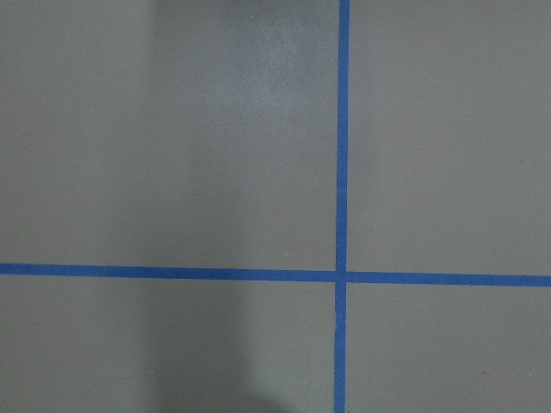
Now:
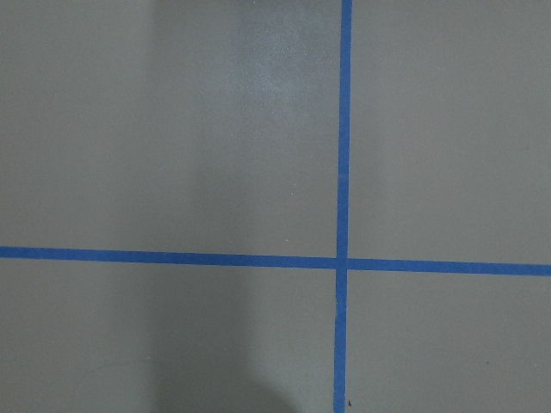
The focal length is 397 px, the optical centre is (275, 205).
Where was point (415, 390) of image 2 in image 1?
[413, 400]
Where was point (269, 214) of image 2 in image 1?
[268, 228]
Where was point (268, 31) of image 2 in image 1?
[266, 45]
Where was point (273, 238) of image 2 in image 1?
[273, 252]
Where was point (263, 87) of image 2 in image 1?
[262, 101]
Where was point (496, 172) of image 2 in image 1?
[492, 185]
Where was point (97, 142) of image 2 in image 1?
[97, 157]
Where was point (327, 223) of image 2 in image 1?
[326, 236]
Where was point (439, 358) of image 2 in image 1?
[437, 369]
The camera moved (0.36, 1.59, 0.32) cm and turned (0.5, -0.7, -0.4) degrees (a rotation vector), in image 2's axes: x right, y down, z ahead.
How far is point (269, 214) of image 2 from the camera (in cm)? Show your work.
In image 1: (268, 228)
Lens distortion: small
Corrected for the turn = (268, 228) rotated by (-0.5, 0.7, 0.4) degrees = (273, 231)
Shift in y = 231 - 214 = 17 px
Pixels from centre = 231 - 205 = 26 px
Depth = (focal length × move down - pixels from centre × move ahead) / shift = (397 × 1.59 - 26 × 0.32) / 17 = (631.23 - 8.32) / 17 = 622.91 / 17 = 36.6 cm
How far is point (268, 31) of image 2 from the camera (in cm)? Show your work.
In image 1: (266, 45)
Lens distortion: small
Corrected for the turn = (266, 45) rotated by (-0.5, 0.7, 0.4) degrees = (272, 49)
Shift in y = 49 - 31 = 18 px
Pixels from centre = 49 - 205 = -156 px
Depth = (focal length × move down - pixels from centre × move ahead) / shift = (397 × 1.59 - (-156) × 0.32) / 18 = (631.23 - (-49.92)) / 18 = 681.15 / 18 = 37.8 cm
